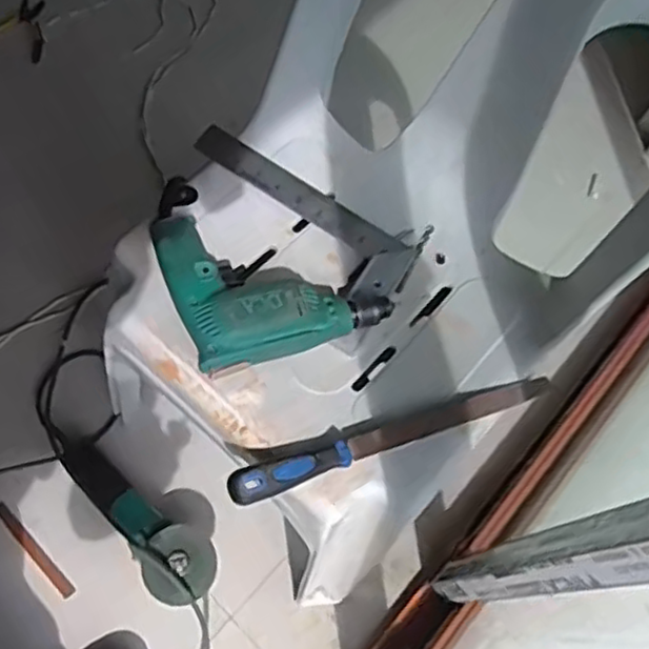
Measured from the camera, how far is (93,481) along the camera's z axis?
1081mm

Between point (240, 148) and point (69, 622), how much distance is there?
2.332 feet

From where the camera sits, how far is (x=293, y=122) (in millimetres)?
765

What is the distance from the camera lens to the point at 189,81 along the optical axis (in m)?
1.437

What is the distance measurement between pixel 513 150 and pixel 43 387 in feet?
2.589

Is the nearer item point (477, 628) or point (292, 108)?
point (292, 108)

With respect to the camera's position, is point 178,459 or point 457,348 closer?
point 457,348

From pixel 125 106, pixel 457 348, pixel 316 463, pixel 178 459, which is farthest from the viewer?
pixel 125 106

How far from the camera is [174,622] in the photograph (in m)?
1.026

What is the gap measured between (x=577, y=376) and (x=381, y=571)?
1.495ft

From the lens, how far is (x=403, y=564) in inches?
43.41

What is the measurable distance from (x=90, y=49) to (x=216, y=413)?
1095 mm

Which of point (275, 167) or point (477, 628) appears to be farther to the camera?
point (477, 628)

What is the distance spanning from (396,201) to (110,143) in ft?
3.468

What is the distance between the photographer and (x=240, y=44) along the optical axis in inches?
56.29

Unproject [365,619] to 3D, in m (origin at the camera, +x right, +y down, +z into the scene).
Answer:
(0.054, 0.411, 1.052)

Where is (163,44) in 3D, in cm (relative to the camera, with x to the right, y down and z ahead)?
(-33.5, -58.4, 146.1)

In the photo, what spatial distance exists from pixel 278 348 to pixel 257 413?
6.1 centimetres

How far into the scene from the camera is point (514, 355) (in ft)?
2.333

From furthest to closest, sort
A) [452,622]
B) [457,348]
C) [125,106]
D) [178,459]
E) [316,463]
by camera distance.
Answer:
[125,106], [178,459], [452,622], [457,348], [316,463]

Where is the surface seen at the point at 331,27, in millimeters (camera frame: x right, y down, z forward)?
(7, -295, 712)

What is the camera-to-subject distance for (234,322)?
0.633 meters

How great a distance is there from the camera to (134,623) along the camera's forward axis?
101.7cm
